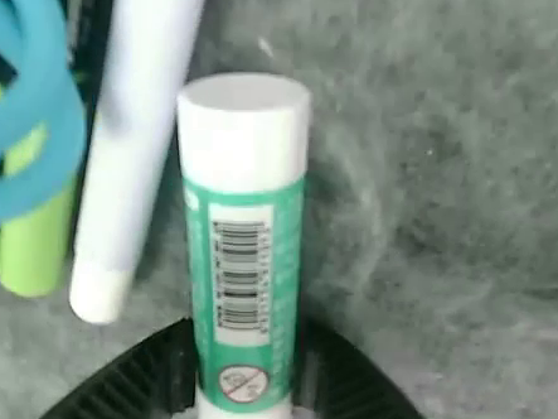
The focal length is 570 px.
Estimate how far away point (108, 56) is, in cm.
8.5
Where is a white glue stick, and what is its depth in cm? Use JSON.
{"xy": [242, 124], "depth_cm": 8.0}
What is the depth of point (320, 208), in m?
0.105
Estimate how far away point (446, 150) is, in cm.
9.8
